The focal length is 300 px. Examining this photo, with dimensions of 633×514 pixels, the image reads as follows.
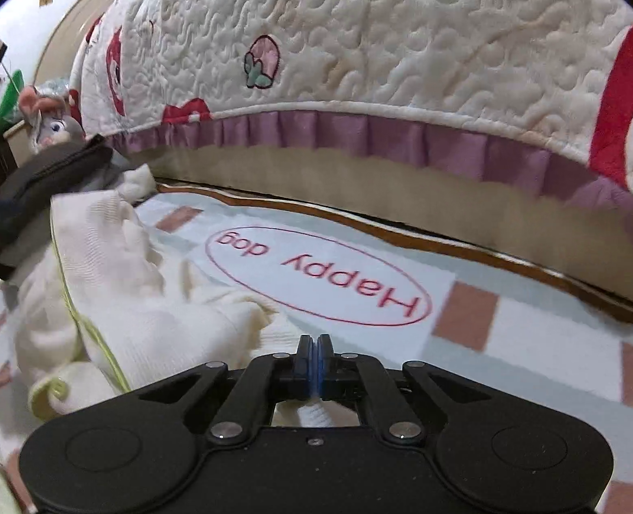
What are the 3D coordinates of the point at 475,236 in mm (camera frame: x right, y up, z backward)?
(159, 22, -275)

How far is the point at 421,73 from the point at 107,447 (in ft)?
0.95

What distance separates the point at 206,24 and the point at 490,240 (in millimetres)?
441

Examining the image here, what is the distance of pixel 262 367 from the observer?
8.7 cm

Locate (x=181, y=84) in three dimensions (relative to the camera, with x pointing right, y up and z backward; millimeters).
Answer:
(-214, 278, -394)

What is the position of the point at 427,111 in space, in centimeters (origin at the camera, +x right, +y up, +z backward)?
(9.5, 12.6, -22.9)

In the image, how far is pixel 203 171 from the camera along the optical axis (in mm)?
499

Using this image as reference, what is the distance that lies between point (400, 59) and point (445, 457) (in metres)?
0.27

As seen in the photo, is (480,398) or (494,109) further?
(494,109)

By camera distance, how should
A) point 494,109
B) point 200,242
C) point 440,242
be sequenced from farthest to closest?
point 200,242, point 440,242, point 494,109

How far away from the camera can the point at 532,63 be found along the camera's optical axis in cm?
14.8

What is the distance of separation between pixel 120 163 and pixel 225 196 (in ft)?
0.92

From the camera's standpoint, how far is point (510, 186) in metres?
0.22

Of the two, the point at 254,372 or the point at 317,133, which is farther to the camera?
the point at 317,133

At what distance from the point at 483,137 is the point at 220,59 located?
33.2 centimetres

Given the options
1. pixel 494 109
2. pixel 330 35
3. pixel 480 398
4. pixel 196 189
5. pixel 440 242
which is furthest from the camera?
pixel 196 189

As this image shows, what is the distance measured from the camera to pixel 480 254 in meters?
0.27

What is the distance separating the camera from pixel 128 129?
530mm

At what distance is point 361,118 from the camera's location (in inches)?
10.71

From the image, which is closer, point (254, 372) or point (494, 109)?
point (254, 372)

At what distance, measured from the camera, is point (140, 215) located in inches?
19.04

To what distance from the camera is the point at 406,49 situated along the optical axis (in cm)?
20.5

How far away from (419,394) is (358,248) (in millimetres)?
235
